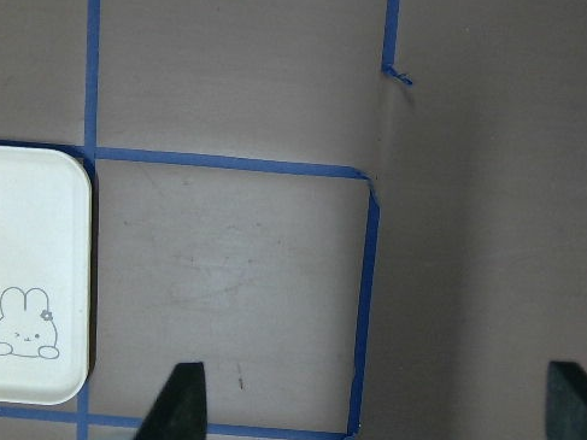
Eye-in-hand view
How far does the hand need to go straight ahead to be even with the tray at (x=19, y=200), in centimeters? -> Approximately 30.7 cm.
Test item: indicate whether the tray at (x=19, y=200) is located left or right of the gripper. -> Left.
